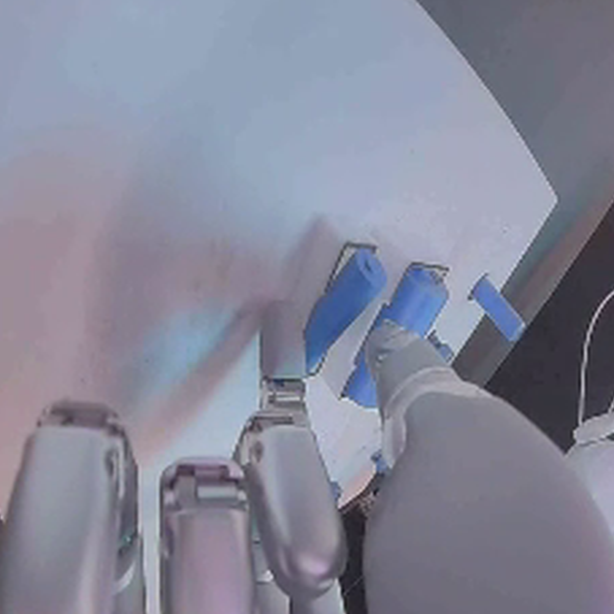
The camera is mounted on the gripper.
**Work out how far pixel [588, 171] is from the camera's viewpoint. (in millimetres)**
That's 305 millimetres.

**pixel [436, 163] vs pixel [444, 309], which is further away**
I think pixel [444, 309].

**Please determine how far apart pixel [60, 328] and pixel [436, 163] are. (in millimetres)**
Looks like 142 millimetres.

